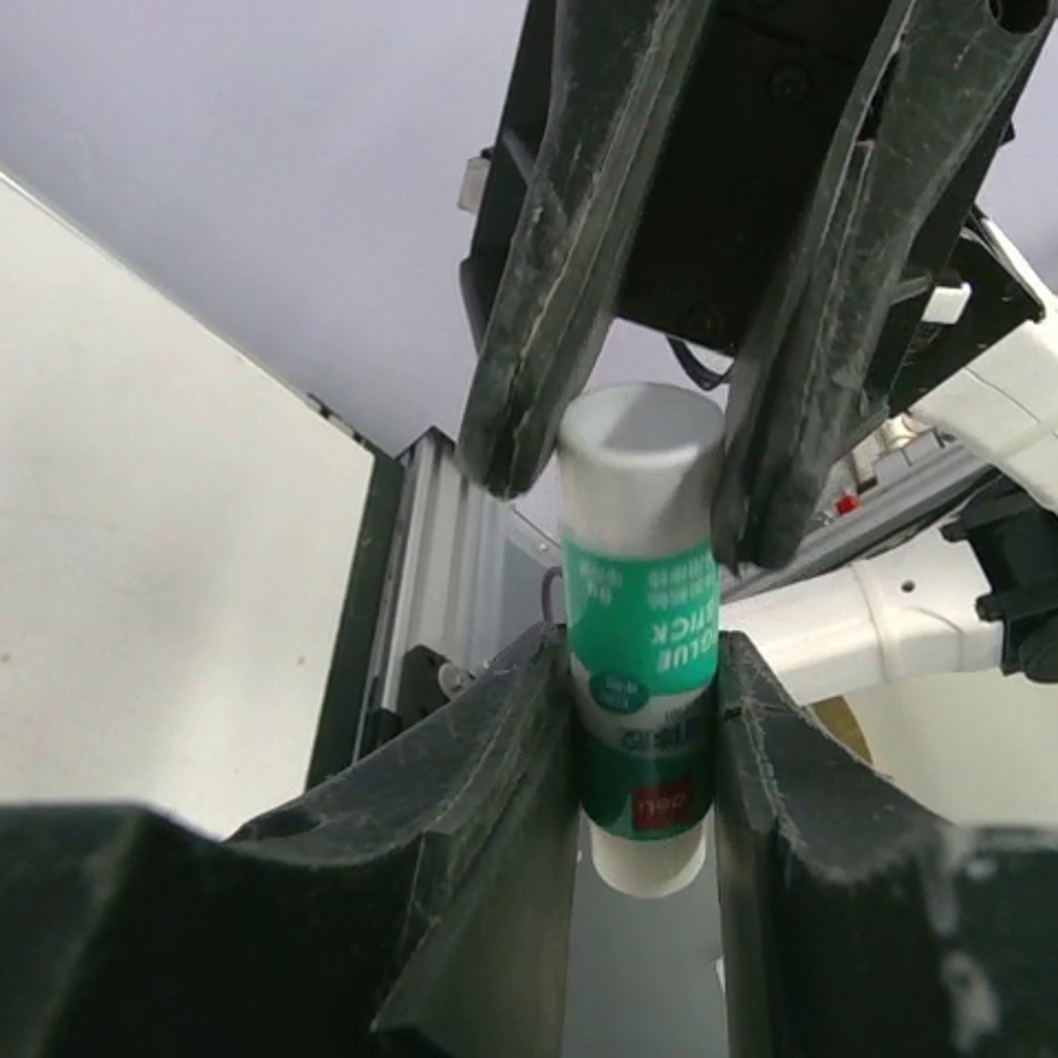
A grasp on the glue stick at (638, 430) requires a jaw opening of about 2 centimeters.
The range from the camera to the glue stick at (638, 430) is 11 centimeters.
